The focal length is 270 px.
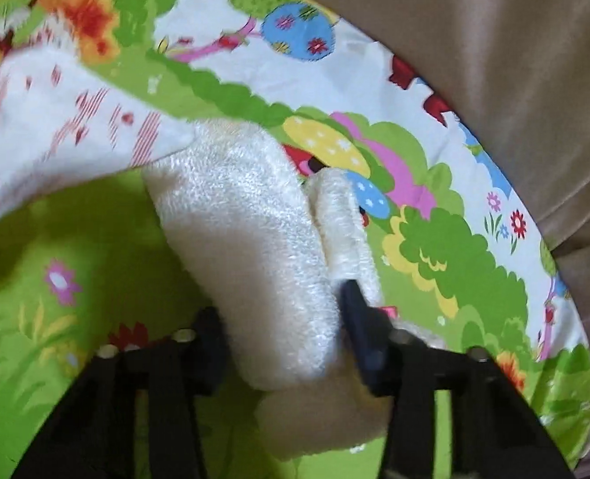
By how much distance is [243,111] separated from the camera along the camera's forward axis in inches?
8.16

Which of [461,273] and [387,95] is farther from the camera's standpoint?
[387,95]

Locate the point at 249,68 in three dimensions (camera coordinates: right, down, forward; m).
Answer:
(-0.048, -0.177, 0.239)

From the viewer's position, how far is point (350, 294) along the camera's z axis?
10.4 cm

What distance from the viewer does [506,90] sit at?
200 millimetres

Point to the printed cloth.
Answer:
[61, 138]

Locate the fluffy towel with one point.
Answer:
(245,226)

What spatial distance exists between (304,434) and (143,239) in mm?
122

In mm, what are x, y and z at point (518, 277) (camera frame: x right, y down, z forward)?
(299, 59, 271)

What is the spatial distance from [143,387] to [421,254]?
229mm

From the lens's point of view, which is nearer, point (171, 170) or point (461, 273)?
point (171, 170)

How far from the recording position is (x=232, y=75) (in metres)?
0.225

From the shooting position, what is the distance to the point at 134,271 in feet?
0.401

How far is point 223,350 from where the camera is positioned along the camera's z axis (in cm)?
8.4

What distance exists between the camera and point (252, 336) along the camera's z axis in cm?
9.5

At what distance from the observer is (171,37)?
0.212 meters

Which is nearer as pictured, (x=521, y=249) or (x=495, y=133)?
(x=495, y=133)

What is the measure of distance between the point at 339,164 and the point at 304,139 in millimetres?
37

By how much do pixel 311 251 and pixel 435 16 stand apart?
0.946 ft
